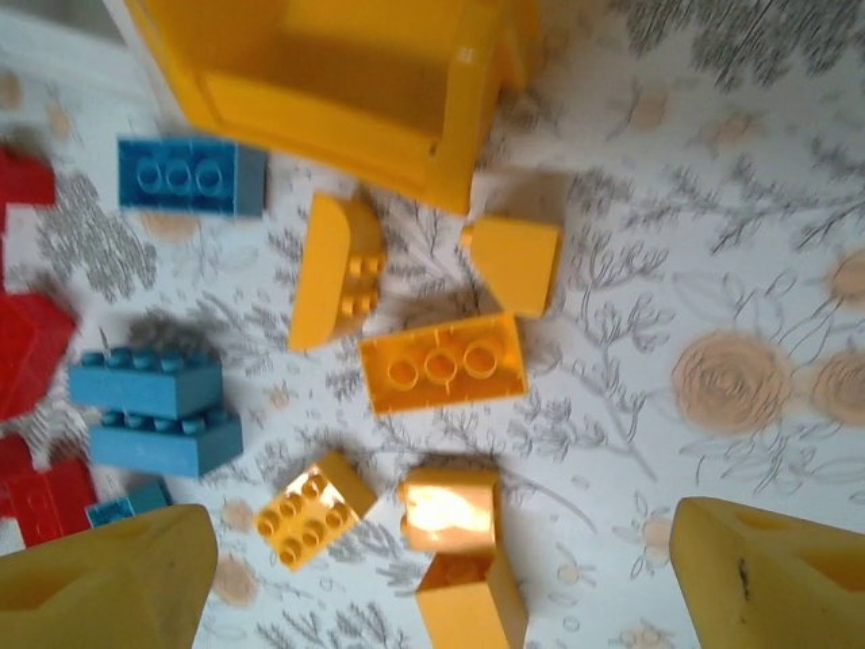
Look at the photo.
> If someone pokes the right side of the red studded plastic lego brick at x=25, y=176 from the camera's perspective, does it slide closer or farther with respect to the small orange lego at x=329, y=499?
farther
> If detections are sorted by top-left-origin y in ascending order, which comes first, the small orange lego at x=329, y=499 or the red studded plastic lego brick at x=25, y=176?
the red studded plastic lego brick
